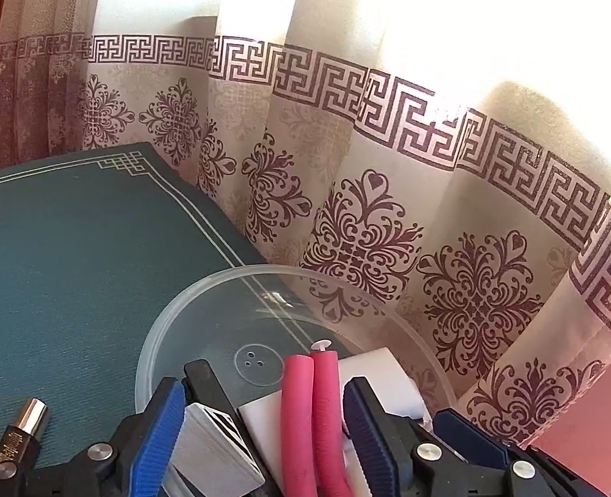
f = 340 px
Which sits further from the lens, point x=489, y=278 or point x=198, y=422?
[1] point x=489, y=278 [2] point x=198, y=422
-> [1]
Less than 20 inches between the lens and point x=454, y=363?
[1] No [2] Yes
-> [2]
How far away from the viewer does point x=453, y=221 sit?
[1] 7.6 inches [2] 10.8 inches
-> [2]
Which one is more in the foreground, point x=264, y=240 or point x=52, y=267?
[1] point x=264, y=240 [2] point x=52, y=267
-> [2]
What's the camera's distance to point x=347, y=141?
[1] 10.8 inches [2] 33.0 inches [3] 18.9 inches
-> [1]
